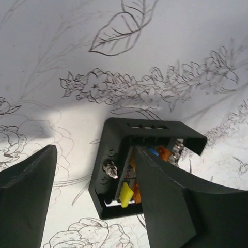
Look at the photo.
For the fingers to line up with the fuse box seen at 137,140, the hand should shift 38 mm to the right.
The fingertips would draw even with the fuse box seen at 137,140 after a forward move of 8 mm.
